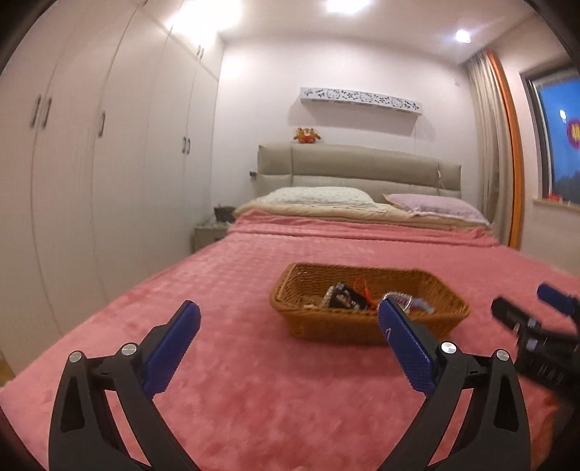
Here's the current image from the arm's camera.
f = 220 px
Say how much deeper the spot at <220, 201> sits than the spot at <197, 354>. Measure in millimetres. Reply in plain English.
Around 1826mm, I think.
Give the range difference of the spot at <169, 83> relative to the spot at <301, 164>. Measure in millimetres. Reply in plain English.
That's about -637mm.
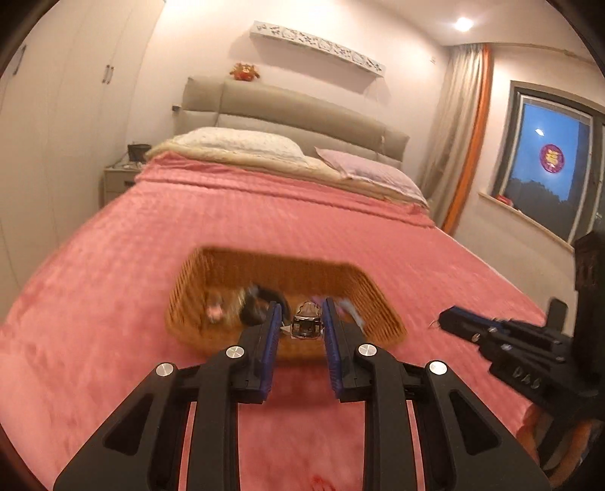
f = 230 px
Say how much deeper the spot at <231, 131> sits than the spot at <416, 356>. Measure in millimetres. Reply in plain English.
Around 793mm, I think.
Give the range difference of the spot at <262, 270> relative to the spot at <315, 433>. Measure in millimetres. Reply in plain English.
That's about 179mm.
